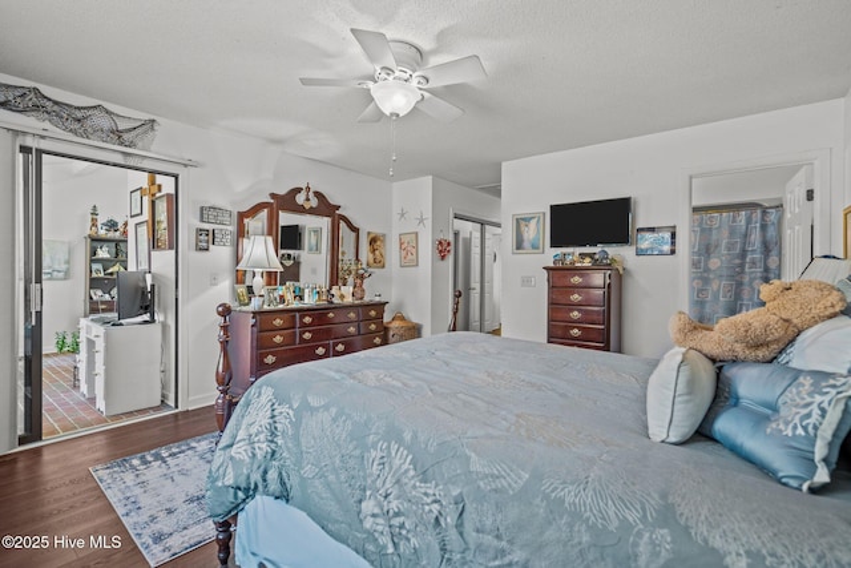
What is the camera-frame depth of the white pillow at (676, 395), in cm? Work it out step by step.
Opposite edges: (679, 347), (679, 444)
Physical size across the view ≈ 25.3 cm
Size in the image = 444 - 347 = 97 px
Focal length ≈ 410 px
Depth = focal length * physical size / size in the image = 410 * 25.3 / 97 = 106.9 cm
